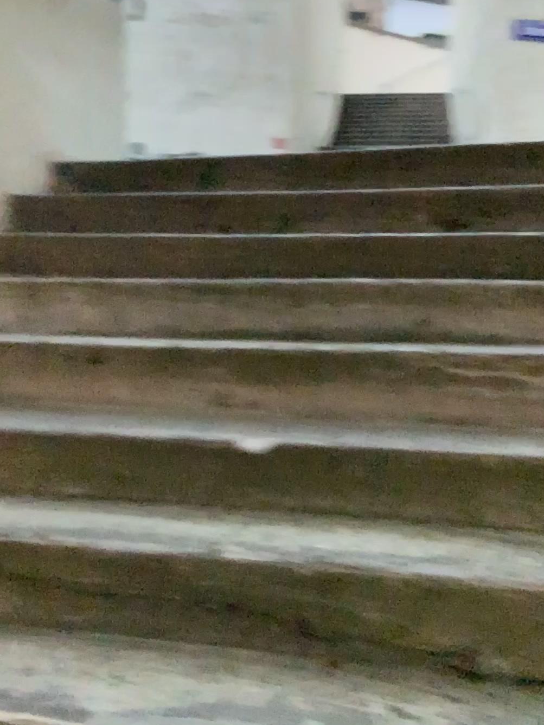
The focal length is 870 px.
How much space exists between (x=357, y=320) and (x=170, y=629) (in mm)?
1001

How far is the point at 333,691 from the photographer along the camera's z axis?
1228 mm

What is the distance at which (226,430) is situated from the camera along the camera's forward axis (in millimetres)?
1768

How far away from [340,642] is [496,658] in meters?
0.24

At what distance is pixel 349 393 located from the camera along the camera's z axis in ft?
6.38

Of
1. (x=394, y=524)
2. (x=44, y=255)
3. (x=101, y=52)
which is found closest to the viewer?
(x=394, y=524)

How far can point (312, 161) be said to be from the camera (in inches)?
120

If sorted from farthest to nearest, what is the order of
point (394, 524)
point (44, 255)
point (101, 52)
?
point (101, 52), point (44, 255), point (394, 524)

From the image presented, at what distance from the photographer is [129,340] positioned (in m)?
2.11

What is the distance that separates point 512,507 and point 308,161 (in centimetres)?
180

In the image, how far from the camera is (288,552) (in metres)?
1.43

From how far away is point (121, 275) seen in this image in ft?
8.72

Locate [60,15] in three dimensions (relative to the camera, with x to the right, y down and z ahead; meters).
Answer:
(-0.82, -1.34, 3.44)

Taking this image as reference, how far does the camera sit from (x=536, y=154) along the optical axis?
9.01ft

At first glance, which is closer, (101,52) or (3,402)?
(3,402)

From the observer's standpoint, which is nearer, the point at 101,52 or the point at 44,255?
the point at 44,255

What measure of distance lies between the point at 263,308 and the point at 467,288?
54 centimetres

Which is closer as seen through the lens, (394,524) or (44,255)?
(394,524)

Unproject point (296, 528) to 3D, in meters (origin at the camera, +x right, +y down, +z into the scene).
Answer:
(0.04, 0.30, 1.56)

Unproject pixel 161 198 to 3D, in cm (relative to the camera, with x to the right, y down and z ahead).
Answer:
(-38, -57, 309)

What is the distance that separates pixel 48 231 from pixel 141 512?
5.37 ft

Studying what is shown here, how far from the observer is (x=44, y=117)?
336 centimetres

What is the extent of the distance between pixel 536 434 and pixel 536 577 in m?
0.43
